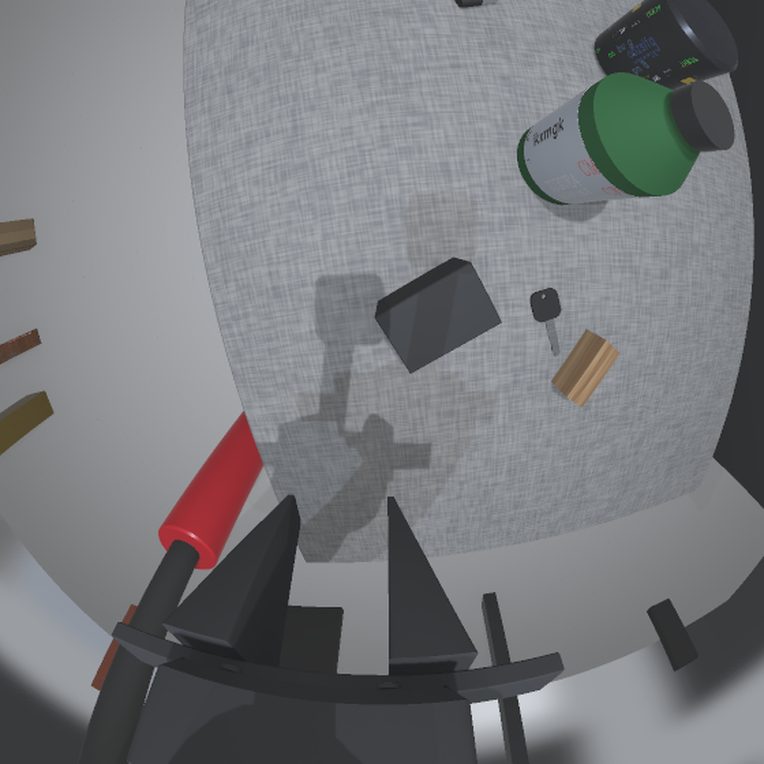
1. Is the bottle left or right of the gripper, and by how much? Measure in inches. No need to be exact.
5 inches to the right.
2. aligned with the box at pixel (437, 313) within 1 inch?
No.
3. Which direction along each gripper axis, and how far, to get the fingertips on the block at pixel (585, 367)? Measure in inches. No need to be exact.
7 inches to the right, then 0 inches up, then 5 inches forward.
4. Across and up/down, how far is the key from where the TCP is pointing? Measure in inches. No need to be exact.
6 inches to the right, then 2 inches up.
